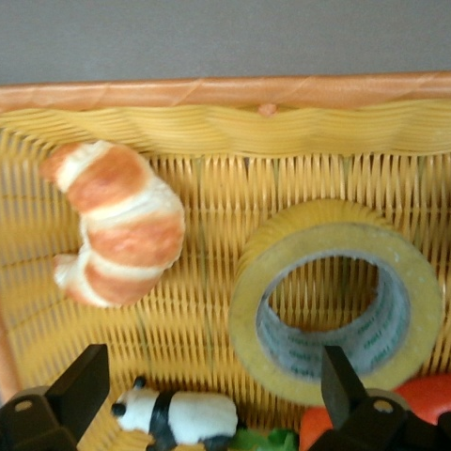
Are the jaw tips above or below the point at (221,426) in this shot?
Above
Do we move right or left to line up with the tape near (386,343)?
Right
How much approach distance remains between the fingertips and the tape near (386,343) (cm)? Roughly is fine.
4 centimeters
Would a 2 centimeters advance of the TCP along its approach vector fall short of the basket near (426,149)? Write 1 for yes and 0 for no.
1
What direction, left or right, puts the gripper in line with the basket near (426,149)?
Right
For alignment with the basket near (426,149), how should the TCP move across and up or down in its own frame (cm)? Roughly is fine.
11 centimeters to the right / 10 centimeters up
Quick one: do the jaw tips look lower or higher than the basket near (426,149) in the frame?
Lower
